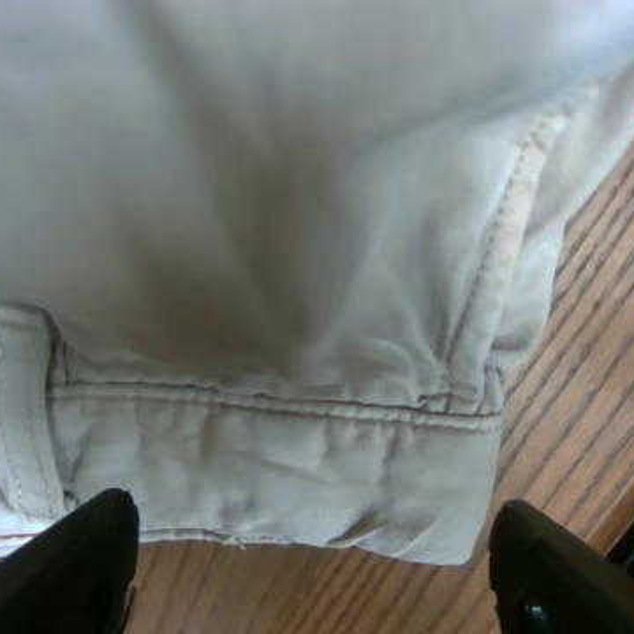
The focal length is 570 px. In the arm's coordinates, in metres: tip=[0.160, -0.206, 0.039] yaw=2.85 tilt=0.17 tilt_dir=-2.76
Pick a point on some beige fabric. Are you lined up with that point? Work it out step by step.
Beige fabric: at (159, 229)
Spot straight below the gripper: (292, 407)
Offset right in the image ≈ -0.028 m
Offset up in the image ≈ 0.040 m
Image right, in the arm's axes = (cos(yaw), sin(yaw)) = (cos(2.85), sin(2.85)) = (-0.958, 0.287)
Image up, in the arm's axes = (-sin(yaw), cos(yaw)) = (-0.287, -0.958)
Move = offset right × image right + offset up × image up = -0.028 × (-0.958, 0.287) + 0.040 × (-0.287, -0.958) = (0.015, -0.046) m
New position = tip + move = (0.160, -0.206) + (0.015, -0.046) = (0.175, -0.252) m
Length of the move = √(0.015² + (-0.046)²) = 0.048 m
Lined up (within 0.02 m)? 0.048 ≥ 0.02, so no
